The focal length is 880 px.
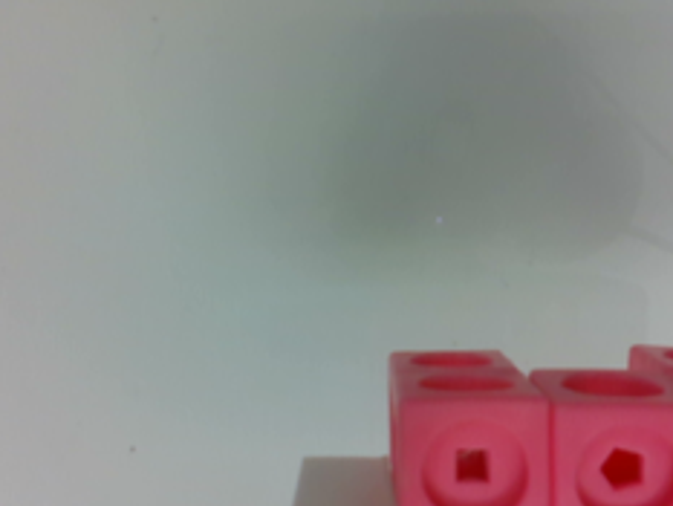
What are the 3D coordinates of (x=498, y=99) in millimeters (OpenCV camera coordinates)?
(37, -35, 200)

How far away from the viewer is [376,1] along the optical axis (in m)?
0.20

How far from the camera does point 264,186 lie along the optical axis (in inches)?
7.93

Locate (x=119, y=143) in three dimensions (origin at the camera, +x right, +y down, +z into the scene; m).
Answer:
(-0.048, -0.025, 0.201)

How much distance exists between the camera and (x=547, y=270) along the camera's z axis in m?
0.20

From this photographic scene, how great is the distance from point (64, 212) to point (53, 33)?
39 millimetres

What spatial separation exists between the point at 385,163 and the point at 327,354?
0.05m

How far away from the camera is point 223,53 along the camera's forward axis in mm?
199

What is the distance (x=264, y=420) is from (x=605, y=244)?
88mm

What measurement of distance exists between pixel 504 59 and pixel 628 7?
30 mm

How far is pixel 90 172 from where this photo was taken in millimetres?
201

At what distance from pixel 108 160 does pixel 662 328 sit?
0.13 metres

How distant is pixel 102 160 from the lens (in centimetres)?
20.1

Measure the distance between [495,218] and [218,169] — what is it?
6.4 centimetres

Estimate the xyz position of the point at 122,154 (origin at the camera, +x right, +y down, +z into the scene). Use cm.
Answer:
(-4.8, -2.2, 20.1)

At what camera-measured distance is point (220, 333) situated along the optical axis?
8.03 inches

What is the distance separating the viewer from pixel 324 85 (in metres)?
0.20

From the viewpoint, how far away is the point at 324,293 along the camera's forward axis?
203 mm
